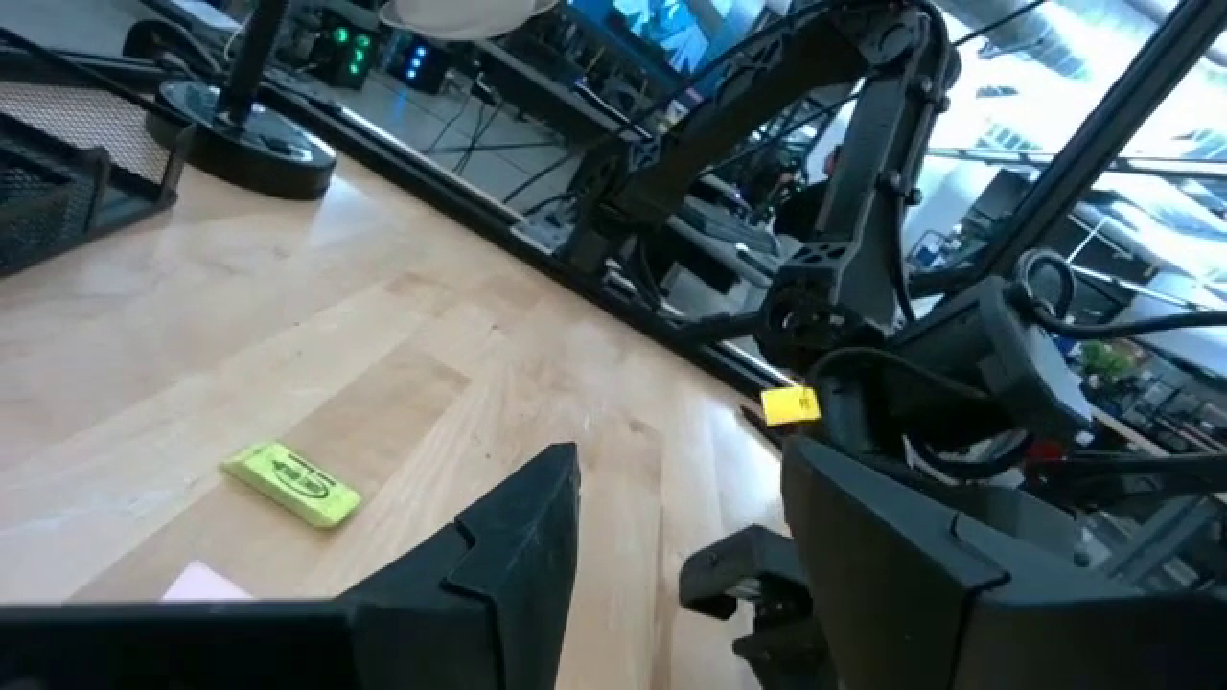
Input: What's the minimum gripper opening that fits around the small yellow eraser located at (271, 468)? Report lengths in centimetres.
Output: The small yellow eraser located at (271, 468): about 2.0 centimetres.
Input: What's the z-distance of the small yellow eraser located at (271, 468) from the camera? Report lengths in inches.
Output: Its depth is about 9.3 inches.
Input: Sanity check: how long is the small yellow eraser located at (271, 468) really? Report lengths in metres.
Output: Looks like 0.046 metres.
